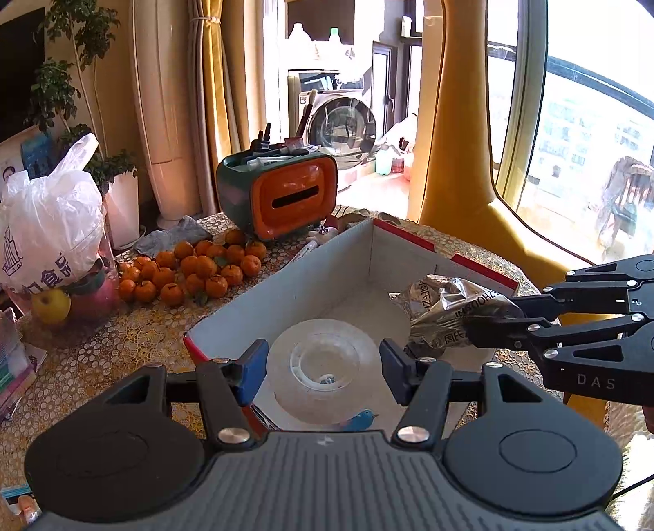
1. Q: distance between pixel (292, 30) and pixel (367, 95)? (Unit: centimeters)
76.8 centimeters
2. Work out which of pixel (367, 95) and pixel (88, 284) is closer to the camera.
pixel (88, 284)
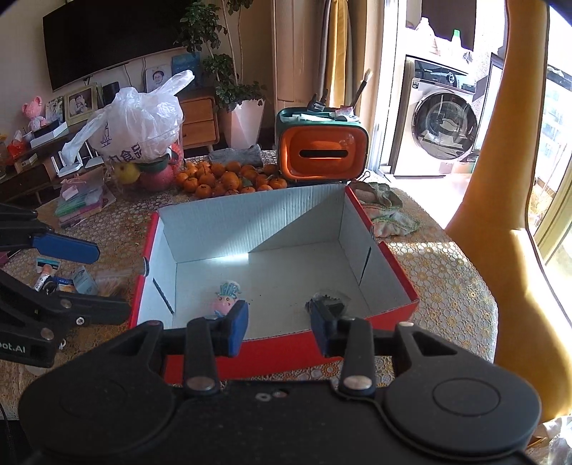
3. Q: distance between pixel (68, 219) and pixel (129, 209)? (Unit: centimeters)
17.8 centimeters
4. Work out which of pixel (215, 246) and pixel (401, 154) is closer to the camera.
pixel (215, 246)
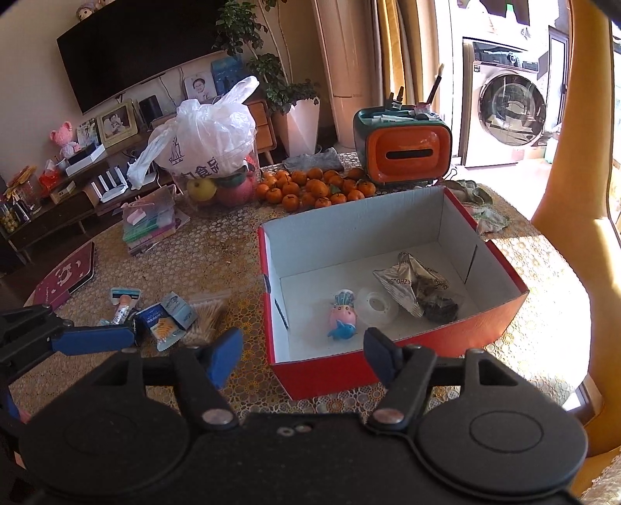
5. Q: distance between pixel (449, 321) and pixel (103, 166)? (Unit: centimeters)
220.9 centimeters
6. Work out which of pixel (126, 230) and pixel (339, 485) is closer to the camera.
pixel (339, 485)
